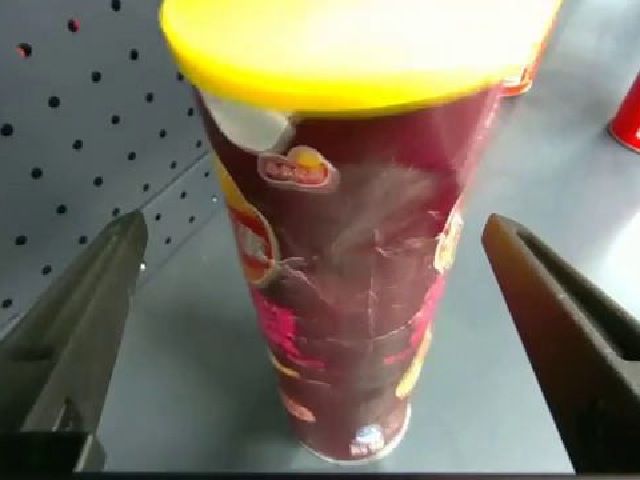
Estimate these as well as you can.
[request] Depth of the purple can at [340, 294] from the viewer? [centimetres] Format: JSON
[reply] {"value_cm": 10.5}
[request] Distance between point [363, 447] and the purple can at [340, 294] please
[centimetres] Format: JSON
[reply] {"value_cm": 11.9}
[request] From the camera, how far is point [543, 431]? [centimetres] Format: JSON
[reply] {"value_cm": 22.2}
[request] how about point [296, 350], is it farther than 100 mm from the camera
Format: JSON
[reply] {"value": true}
